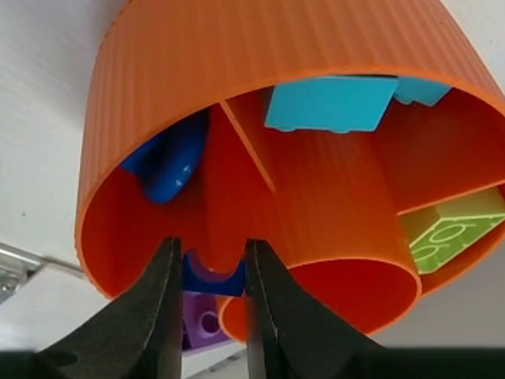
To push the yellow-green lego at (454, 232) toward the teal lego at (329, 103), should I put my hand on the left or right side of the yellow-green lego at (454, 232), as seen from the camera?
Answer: Right
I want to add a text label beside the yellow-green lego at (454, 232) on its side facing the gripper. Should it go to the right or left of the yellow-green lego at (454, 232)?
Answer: Left
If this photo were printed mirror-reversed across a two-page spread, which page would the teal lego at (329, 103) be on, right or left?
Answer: Left
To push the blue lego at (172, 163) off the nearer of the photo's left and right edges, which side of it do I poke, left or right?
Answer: Right
